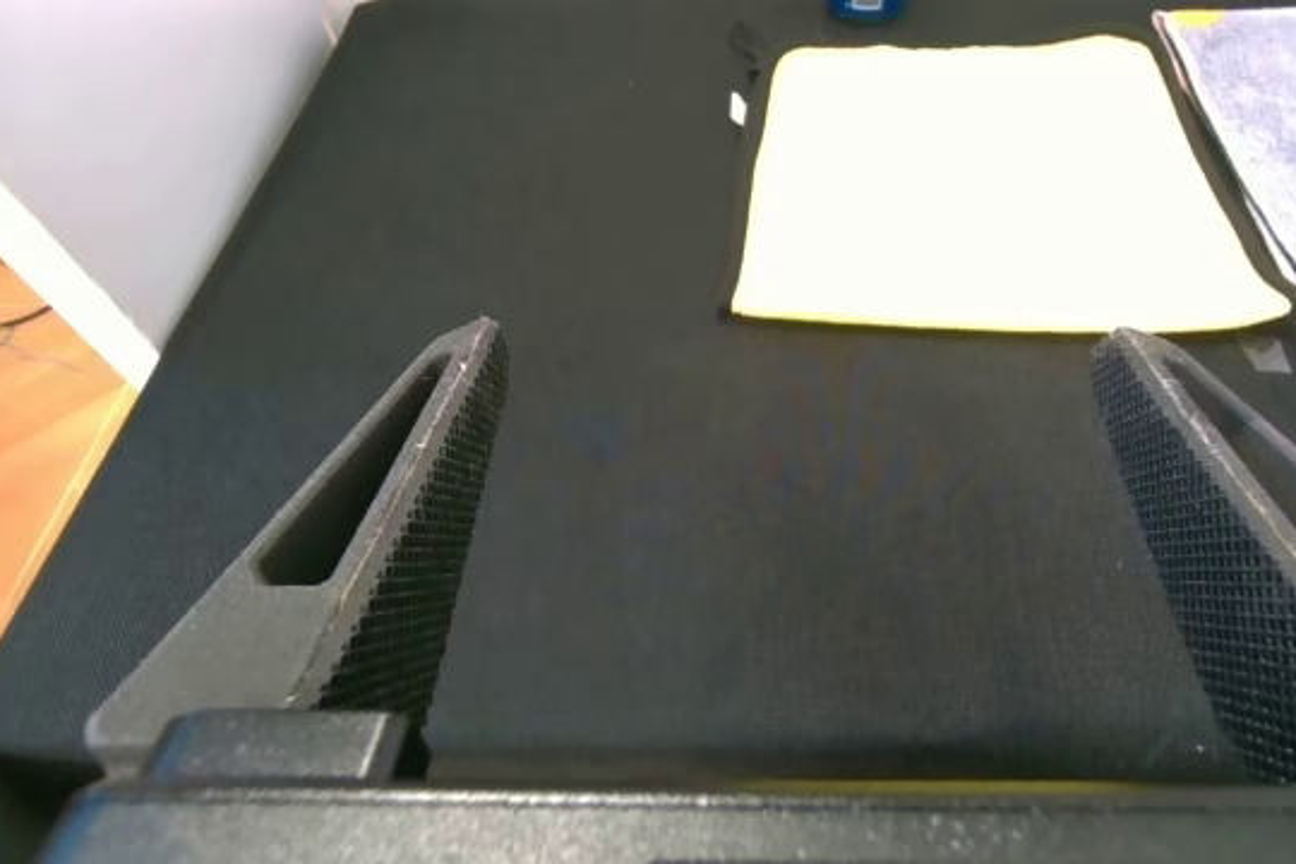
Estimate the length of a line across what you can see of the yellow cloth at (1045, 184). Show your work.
Actual size ≈ 29.0 cm
Edge pixels: (754, 184), (1206, 184)
Size in pixels = 1206 - 754 = 452 px
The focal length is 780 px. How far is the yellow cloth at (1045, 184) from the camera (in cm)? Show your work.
Distance from the camera = focal length × actual size / size in pixels = 780 × 29.0 / 452 = 50.0 cm
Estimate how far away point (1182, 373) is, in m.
0.105
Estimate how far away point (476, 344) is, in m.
0.111
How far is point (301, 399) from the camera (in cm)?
38.8
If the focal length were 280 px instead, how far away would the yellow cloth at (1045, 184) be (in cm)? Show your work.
Distance from the camera = focal length × actual size / size in pixels = 280 × 29.0 / 452 = 18.0 cm
